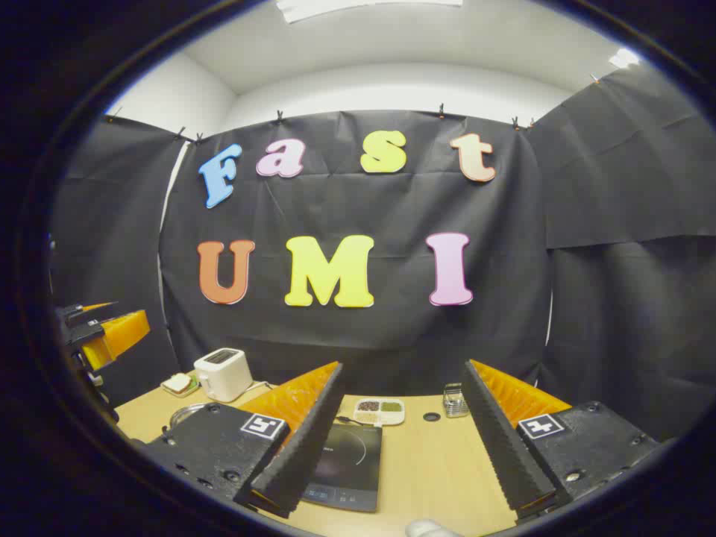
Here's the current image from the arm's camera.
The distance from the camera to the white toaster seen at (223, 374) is 645 millimetres.
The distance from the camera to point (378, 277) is 901 millimetres.
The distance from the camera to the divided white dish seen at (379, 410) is 646 millimetres.
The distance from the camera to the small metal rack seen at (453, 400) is 555 millimetres.
